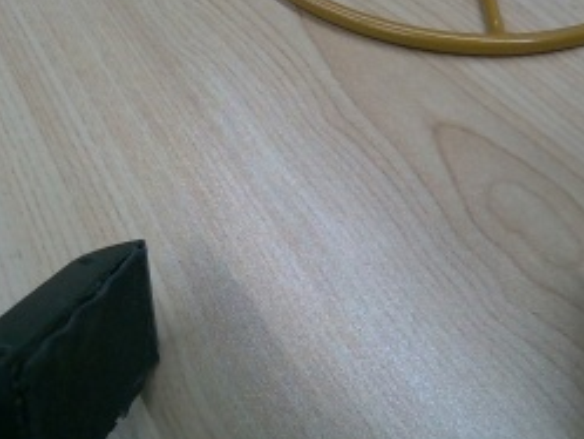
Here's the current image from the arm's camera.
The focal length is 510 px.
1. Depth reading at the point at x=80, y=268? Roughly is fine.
~8 centimetres.
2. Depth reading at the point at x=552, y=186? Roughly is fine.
~11 centimetres.
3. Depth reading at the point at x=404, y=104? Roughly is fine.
~12 centimetres.
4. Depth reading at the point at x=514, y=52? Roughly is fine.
~13 centimetres.
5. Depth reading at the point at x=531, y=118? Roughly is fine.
~12 centimetres.
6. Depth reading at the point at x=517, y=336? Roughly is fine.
~9 centimetres.
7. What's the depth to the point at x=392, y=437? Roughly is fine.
~9 centimetres.
